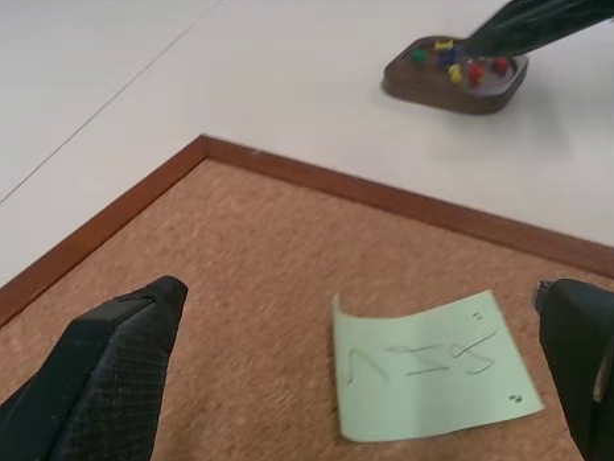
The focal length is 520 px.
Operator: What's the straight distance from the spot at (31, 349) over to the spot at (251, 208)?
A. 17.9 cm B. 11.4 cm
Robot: B
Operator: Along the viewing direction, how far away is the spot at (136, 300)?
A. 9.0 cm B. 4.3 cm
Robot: A
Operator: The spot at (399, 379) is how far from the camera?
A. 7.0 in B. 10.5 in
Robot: A
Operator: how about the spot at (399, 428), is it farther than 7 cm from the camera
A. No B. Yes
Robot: B
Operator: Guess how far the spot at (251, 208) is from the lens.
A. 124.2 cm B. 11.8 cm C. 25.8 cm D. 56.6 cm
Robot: C
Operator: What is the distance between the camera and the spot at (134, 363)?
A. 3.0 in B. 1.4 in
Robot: A
